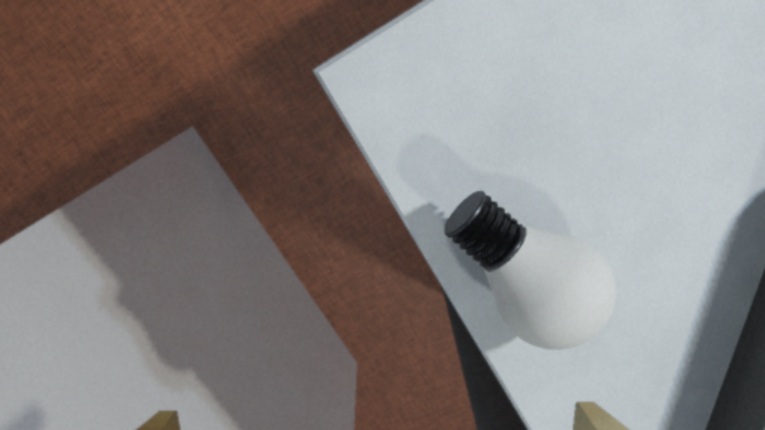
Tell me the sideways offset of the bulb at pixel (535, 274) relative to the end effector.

67 millimeters right

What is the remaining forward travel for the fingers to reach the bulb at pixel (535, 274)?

Roughly 117 millimeters

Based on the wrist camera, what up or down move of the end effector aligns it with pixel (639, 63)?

71 millimeters up

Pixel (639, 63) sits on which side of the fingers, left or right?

Right

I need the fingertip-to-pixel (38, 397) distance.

Roughly 407 millimeters

